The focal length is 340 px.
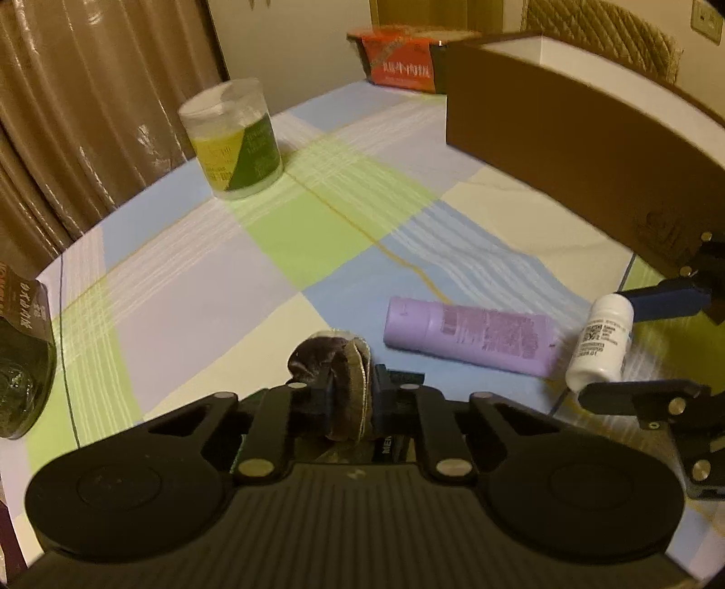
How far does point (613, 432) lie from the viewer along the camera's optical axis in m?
0.146

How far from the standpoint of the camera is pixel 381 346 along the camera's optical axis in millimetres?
203

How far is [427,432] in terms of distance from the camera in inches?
2.91

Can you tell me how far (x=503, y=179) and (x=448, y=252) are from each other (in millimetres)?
117

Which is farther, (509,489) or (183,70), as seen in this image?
(183,70)

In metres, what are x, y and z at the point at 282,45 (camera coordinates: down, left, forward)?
(-0.626, 0.189, 0.687)

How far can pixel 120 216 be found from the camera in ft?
1.083

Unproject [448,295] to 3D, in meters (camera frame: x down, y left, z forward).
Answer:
(0.004, -0.062, 0.219)

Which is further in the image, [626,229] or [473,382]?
[626,229]

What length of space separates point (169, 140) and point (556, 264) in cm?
130.6

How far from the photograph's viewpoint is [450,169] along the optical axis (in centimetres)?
30.3

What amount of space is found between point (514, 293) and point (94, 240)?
438mm

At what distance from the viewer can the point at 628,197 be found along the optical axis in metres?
0.197

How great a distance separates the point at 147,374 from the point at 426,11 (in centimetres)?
74.2

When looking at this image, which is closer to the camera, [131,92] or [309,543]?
[309,543]

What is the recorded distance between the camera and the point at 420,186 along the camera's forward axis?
29.1cm

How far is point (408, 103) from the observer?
0.404 metres
